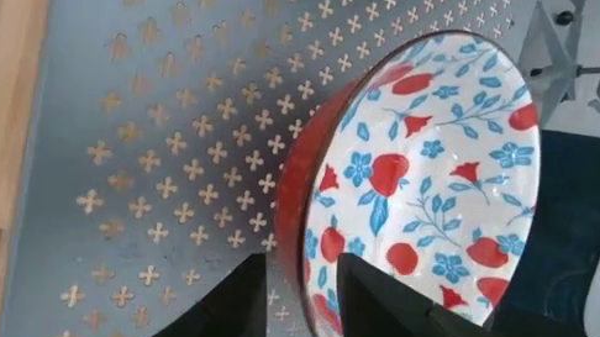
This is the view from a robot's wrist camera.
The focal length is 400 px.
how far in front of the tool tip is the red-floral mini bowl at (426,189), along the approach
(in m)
About 0.077 metres along the axis.
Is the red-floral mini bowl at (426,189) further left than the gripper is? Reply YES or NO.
NO.
